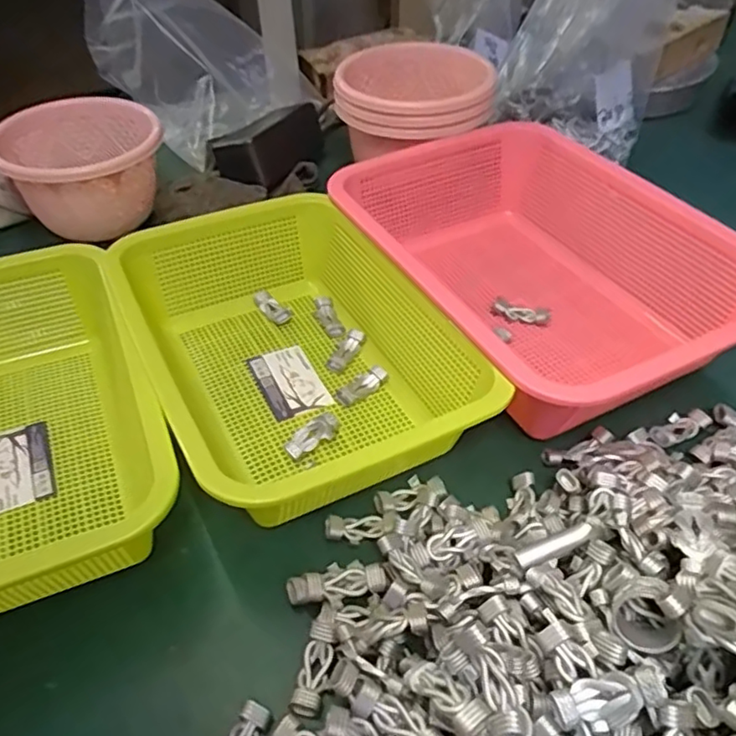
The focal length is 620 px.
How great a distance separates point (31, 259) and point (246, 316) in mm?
161

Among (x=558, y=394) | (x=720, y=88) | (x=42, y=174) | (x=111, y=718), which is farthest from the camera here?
(x=720, y=88)

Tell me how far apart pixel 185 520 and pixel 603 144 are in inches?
21.26

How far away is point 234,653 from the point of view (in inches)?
12.62

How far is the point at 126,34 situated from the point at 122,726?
2.197ft

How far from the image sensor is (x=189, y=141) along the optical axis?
0.68 metres

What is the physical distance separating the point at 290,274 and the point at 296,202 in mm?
59

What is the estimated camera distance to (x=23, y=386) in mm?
448

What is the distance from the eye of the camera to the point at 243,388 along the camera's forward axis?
17.64 inches

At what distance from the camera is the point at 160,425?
33.4 centimetres

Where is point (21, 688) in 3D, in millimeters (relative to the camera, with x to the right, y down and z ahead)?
(-175, 162, 298)

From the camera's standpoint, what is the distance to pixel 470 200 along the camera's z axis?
1.929 ft

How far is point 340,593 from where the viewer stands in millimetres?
334

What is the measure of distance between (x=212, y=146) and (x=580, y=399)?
444 mm

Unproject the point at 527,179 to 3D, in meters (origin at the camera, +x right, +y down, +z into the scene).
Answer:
(0.148, -0.175, 0.594)

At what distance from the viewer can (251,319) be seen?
50.3cm

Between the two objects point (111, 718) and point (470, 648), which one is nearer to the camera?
point (470, 648)

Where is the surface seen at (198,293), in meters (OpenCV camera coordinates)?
(-0.136, -0.060, 0.496)

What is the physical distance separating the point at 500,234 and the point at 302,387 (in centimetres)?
26.2

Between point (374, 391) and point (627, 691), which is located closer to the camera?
point (627, 691)

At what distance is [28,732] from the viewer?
28.4 cm

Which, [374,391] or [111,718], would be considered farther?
[374,391]

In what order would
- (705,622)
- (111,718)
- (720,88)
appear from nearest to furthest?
1. (705,622)
2. (111,718)
3. (720,88)
